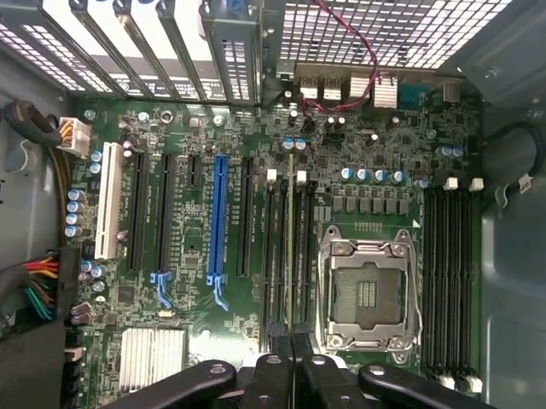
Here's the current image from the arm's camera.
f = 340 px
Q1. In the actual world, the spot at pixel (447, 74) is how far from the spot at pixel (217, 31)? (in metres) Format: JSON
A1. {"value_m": 0.17}

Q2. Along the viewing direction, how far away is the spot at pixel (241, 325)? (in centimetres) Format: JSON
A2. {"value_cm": 25}

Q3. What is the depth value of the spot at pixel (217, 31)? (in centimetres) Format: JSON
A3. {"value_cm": 17}

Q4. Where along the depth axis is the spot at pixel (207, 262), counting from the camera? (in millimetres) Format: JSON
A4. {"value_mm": 255}

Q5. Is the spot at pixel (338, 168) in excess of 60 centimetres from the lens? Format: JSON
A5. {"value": false}

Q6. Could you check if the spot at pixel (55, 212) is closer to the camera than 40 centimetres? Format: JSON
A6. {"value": true}

